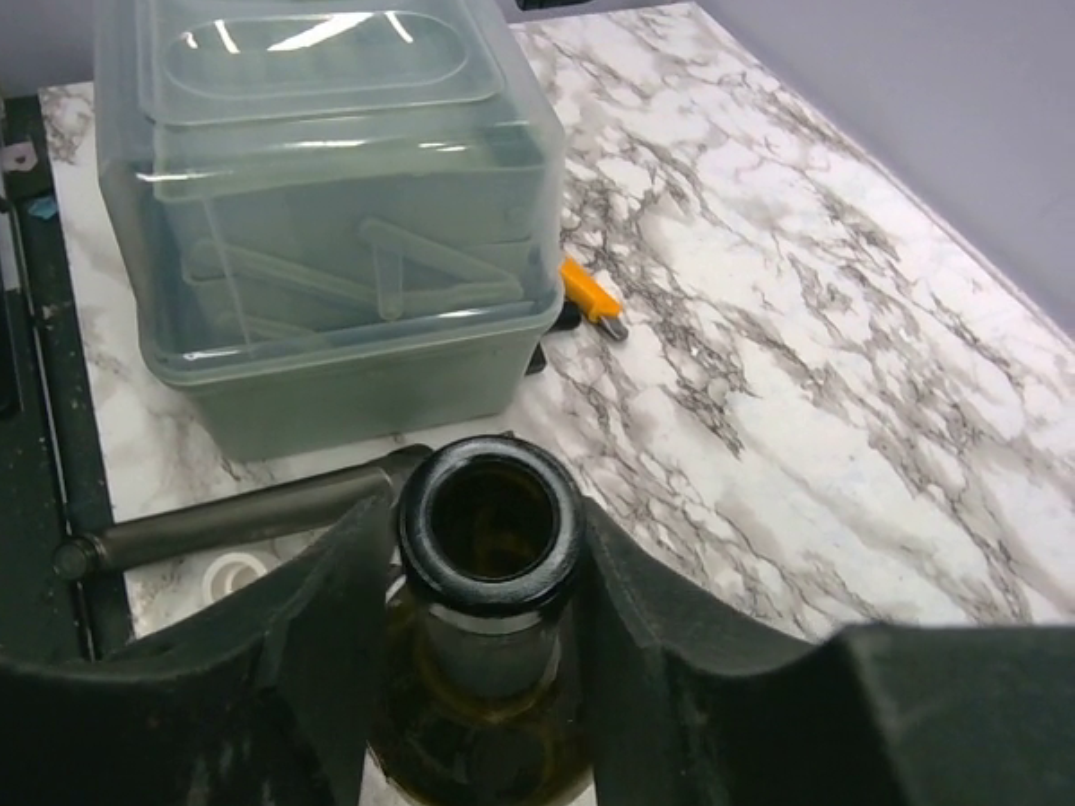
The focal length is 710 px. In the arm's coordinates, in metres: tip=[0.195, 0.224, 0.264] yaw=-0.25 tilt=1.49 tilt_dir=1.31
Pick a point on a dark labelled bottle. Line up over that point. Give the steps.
Dark labelled bottle: at (478, 738)
Spot straight below the gripper: (478, 513)
Error right in the image ~ 0.003 m
Error up in the image ~ -0.040 m
Image right, in the arm's axes = (cos(yaw), sin(yaw)) = (cos(-0.25), sin(-0.25)) = (0.969, -0.247)
Image up, in the arm's axes = (-sin(yaw), cos(yaw)) = (0.247, 0.969)
Move = error right * image right + error up * image up = 0.003 * (0.969, -0.247) + (-0.040) * (0.247, 0.969) = (-0.007, -0.040) m
Goal = tip + move = (0.195, 0.224) + (-0.007, -0.040) = (0.188, 0.184) m
Distance to move = sqrt((-0.007)**2 + (-0.040)**2) = 0.041 m
Lined up before the move (within 0.02 m)? 0.041 >= 0.02, so no
